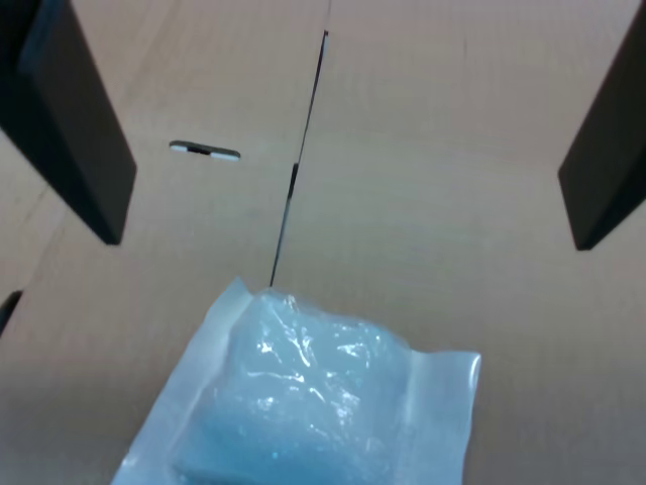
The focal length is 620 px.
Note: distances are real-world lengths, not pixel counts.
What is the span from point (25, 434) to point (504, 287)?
15.8 cm

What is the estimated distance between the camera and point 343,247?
225mm

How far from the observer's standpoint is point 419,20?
13.07 inches

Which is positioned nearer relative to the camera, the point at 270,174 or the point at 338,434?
the point at 338,434

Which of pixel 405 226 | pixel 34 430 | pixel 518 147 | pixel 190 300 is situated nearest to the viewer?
pixel 34 430

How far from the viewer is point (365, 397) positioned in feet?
0.51

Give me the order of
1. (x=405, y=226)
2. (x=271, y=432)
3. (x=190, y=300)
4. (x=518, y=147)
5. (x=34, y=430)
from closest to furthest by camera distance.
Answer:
(x=271, y=432), (x=34, y=430), (x=190, y=300), (x=405, y=226), (x=518, y=147)

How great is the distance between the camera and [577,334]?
8.45 inches

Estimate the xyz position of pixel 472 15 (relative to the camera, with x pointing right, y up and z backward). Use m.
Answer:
(0.080, 0.123, -0.343)

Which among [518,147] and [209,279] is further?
[518,147]

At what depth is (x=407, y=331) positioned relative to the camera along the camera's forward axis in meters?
0.20

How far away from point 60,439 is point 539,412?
0.14 meters

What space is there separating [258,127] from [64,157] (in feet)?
0.55

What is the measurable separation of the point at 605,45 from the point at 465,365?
0.24 metres

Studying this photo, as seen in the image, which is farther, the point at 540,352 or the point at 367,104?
the point at 367,104

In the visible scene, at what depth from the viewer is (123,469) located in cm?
16.0

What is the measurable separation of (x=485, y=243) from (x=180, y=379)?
12.4cm

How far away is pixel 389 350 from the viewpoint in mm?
166

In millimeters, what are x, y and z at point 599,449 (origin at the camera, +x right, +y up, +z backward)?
(82, -62, -188)

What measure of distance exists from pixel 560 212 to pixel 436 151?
0.06 meters

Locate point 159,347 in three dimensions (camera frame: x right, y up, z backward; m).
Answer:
(-0.050, -0.032, -0.189)

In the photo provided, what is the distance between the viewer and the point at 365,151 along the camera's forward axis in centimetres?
26.0

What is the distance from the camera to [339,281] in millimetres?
214
